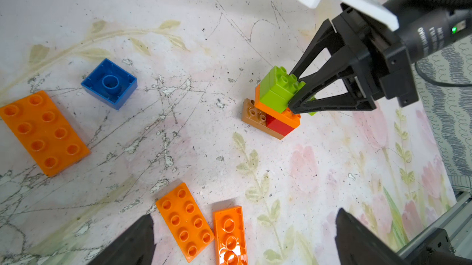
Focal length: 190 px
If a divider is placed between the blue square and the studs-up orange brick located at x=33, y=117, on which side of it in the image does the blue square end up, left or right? right
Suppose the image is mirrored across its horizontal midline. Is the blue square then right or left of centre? left
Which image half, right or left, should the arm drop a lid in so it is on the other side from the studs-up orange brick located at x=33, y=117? right
